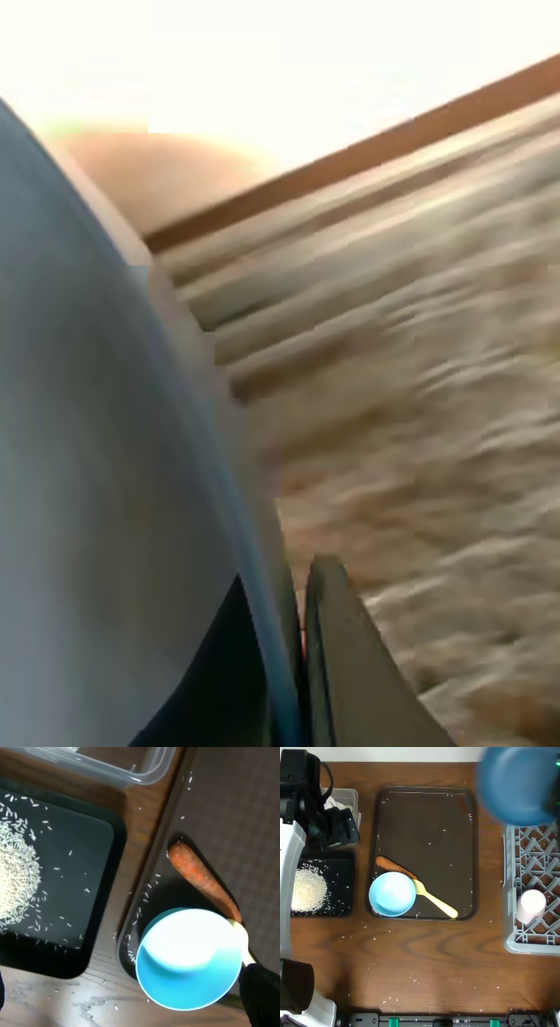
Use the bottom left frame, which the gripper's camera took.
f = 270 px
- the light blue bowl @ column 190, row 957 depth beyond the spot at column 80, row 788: 5.3 cm
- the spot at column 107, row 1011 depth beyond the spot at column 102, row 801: 5.3 cm
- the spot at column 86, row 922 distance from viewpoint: 31.4 cm
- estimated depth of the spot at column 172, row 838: 31.1 cm
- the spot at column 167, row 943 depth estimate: 33.1 cm
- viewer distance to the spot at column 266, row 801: 32.2 cm
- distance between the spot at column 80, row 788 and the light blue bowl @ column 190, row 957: 24.1 cm
